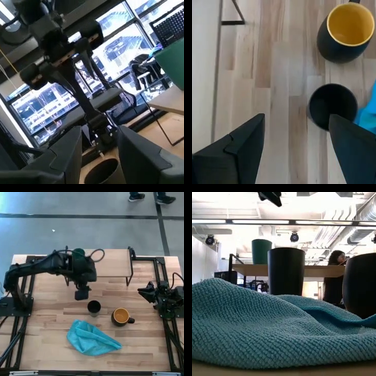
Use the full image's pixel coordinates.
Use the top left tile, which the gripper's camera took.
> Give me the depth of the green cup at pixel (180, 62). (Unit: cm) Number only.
40.0
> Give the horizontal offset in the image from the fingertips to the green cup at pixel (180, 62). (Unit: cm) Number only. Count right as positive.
+20.1
